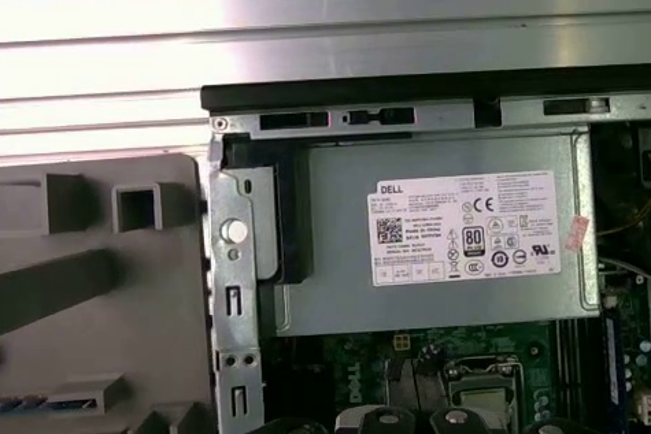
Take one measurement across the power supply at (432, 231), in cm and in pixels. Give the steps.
Physical size ≈ 7.9 cm
Opposite edges: (427, 133), (438, 327)
Size in pixels = √((438 − 427)² + (327 − 133)²) = 194 px
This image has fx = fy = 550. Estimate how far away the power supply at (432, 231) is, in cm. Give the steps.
Distance from the camera = focal length × physical size ÷ size in pixels = 550 × 7.9 ÷ 194 = 22.4 cm
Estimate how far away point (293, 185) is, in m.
0.211
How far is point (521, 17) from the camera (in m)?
0.385
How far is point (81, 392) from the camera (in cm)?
34.6
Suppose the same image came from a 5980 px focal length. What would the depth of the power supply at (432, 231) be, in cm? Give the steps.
Distance from the camera = focal length × physical size ÷ size in pixels = 5980 × 7.9 ÷ 194 = 243.5 cm
